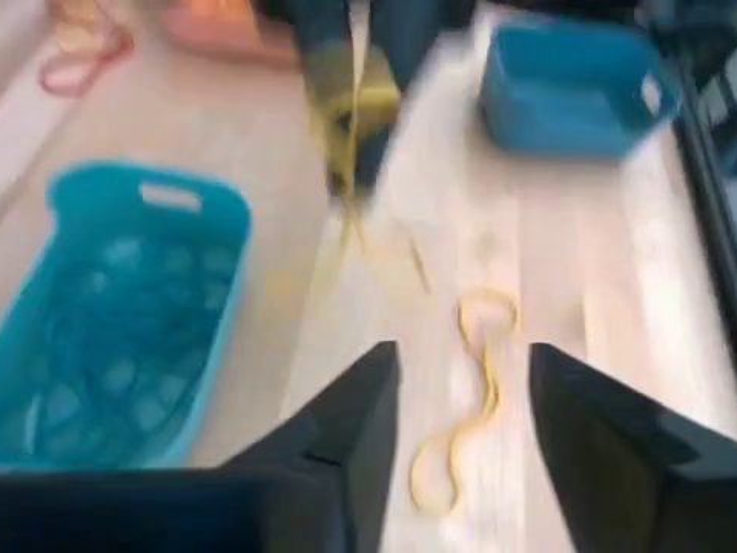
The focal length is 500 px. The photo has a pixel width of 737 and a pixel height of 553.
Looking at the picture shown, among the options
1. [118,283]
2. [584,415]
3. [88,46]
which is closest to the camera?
[584,415]

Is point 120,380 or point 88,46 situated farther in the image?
point 88,46

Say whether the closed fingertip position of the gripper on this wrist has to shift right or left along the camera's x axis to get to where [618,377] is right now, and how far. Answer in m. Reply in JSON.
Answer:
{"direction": "right", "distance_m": 0.146}

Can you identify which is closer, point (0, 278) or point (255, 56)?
point (0, 278)

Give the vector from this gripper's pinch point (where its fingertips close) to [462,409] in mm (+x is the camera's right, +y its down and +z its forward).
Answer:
(36, 60, 184)

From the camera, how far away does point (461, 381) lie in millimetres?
301

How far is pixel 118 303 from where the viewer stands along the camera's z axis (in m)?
0.288

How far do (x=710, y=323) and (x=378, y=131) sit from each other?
34.6 cm

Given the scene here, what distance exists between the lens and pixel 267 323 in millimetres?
304

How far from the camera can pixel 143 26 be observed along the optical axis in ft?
1.387

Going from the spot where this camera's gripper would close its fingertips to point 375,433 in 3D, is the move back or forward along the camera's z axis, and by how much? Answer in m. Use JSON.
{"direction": "back", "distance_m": 0.034}

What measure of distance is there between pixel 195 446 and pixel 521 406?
0.609ft

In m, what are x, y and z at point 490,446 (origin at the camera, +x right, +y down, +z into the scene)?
(0.071, 0.099, 0.282)

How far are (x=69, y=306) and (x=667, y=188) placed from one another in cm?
45.5

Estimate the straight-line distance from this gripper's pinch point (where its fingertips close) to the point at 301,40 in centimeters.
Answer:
9.0

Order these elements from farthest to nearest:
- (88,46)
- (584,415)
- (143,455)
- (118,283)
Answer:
1. (88,46)
2. (118,283)
3. (143,455)
4. (584,415)

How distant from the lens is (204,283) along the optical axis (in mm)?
303

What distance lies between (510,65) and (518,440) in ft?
1.049

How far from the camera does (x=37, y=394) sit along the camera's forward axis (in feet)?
0.860

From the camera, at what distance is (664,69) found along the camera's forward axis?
0.405 meters

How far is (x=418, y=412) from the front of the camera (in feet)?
0.942

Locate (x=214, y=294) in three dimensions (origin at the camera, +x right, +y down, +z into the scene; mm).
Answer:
(-89, 10, 301)

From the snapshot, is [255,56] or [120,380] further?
[255,56]

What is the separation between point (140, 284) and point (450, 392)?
0.191m

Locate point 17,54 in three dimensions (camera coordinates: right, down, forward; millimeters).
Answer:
(-254, -162, 386)

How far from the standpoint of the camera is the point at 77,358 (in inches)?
10.69

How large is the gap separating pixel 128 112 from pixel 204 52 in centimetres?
8.8
